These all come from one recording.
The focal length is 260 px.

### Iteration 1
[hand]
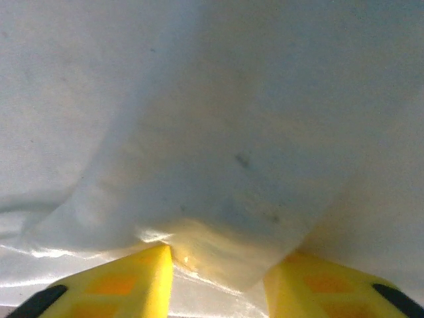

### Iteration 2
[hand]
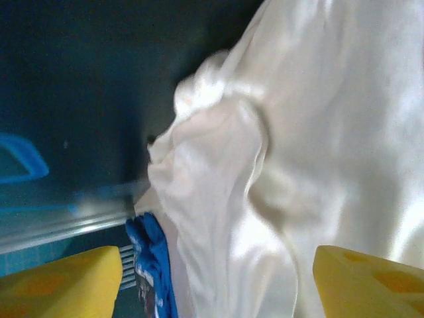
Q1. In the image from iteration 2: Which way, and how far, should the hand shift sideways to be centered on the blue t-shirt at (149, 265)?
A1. Left: 114 millimeters


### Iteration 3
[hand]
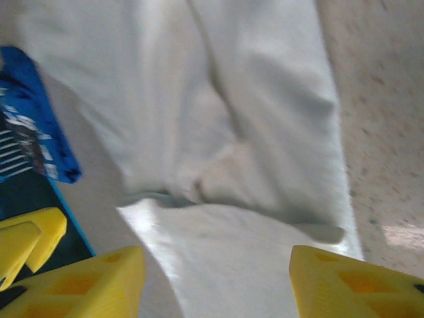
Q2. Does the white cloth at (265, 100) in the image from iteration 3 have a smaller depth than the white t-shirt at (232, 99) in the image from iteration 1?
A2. Nope

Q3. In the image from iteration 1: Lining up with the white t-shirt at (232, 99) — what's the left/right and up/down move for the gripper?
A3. Right: 3 millimeters and up: 57 millimeters

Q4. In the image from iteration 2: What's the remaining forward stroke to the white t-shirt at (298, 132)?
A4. 59 millimeters

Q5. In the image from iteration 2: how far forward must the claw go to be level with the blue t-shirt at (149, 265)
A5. 257 millimeters

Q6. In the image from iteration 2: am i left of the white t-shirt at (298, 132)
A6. Yep

